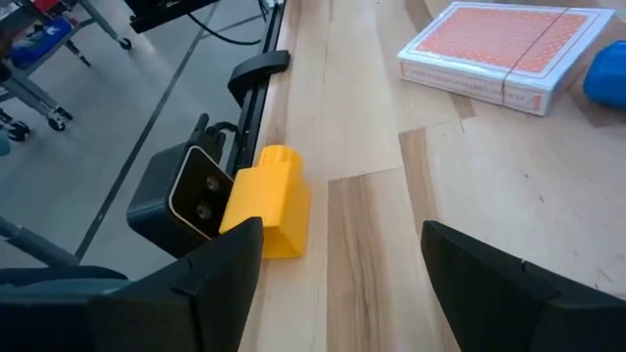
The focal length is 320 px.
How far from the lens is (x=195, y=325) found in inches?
2.36

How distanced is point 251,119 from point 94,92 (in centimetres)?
322.5

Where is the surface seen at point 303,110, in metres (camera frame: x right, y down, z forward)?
(-0.007, -0.048, 0.233)

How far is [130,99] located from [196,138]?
8.787 feet

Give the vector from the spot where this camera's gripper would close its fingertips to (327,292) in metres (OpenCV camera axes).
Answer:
(-0.004, 0.034, 0.034)

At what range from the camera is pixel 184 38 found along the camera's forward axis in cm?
286.0

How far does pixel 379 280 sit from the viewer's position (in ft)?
0.455

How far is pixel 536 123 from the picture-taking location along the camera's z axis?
15.9cm

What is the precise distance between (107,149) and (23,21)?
1.616 meters

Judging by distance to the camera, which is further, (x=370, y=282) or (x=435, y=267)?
(x=370, y=282)

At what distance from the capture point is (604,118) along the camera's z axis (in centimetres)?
14.8

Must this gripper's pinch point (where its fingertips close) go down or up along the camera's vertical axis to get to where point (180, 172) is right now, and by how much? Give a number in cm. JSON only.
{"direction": "up", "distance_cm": 2.0}

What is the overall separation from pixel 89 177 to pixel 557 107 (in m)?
2.292

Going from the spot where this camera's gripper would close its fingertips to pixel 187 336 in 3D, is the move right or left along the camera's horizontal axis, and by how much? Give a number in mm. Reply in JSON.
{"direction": "left", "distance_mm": 33}

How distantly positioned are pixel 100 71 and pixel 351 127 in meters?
3.715

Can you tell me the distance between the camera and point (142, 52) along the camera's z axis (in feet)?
9.954

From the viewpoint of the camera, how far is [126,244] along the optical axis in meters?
1.420

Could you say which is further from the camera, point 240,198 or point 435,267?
point 240,198

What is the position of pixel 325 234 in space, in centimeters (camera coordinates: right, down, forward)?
(0.6, 2.9, 16.3)

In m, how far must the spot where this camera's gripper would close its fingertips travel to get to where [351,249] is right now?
0.047

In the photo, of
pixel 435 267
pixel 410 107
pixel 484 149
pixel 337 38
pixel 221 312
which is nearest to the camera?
pixel 221 312

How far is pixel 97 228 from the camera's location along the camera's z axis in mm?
1581

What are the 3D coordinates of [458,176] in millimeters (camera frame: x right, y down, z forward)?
(71, 0, 156)

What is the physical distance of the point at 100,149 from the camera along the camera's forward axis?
6.866 feet

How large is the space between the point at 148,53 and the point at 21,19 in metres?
0.936

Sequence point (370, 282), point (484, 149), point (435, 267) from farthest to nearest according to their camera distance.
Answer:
point (484, 149), point (370, 282), point (435, 267)

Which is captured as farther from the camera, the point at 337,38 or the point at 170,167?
the point at 337,38
